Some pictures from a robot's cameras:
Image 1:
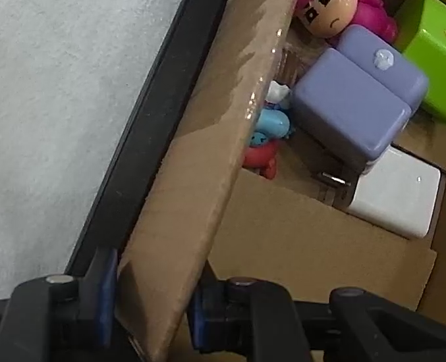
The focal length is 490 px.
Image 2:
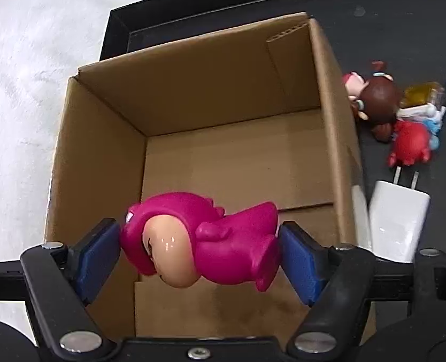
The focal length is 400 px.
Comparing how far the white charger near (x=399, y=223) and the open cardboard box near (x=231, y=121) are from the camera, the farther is the open cardboard box.
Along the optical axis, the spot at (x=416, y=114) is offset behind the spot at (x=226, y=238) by 9.8 cm.
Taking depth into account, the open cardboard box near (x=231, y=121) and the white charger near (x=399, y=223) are 12.7 cm apart.
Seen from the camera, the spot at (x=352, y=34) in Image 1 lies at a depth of 17.5 cm.
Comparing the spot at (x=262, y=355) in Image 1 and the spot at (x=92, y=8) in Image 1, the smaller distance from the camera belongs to the spot at (x=262, y=355) in Image 1.
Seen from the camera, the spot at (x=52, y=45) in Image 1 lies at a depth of 18.8 cm.
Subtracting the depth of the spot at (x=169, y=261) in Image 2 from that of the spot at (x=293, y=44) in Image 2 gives 7.3 cm.
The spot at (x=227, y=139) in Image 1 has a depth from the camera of 11.2 cm.
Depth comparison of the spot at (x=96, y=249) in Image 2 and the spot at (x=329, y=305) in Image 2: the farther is the spot at (x=96, y=249) in Image 2.
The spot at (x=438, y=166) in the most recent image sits 22.9 cm from the camera.
